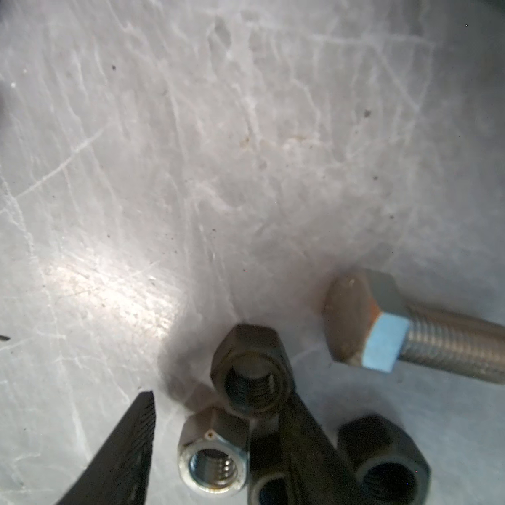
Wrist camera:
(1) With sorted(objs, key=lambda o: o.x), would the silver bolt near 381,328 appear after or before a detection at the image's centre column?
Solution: After.
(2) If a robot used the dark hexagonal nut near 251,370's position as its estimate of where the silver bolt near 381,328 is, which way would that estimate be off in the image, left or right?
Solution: Left.
